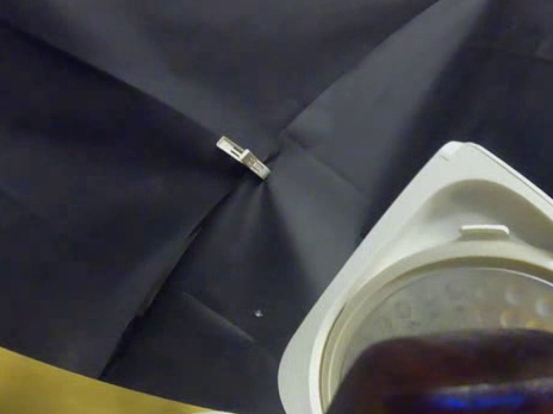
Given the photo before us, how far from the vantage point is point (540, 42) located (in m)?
0.281

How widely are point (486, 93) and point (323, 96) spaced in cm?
17.0

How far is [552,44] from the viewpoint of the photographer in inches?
10.73

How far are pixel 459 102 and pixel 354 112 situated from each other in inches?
4.11

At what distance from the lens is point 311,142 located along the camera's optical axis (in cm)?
39.1

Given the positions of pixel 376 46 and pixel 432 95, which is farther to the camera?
pixel 376 46

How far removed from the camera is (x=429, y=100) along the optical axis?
1.075 ft

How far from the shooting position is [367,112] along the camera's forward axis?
1.192ft

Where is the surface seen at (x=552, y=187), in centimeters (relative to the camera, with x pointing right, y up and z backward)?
(20.9, 3.2, -24.3)

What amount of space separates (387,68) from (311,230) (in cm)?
21.0

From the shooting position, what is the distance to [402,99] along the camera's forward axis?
1.134 feet

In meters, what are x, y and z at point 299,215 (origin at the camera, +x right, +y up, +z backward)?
(0.022, -0.010, -0.370)

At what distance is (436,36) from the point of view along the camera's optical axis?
348 mm

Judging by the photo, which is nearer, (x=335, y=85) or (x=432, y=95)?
(x=432, y=95)

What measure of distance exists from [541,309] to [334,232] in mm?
227

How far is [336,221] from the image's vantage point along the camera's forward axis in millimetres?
344

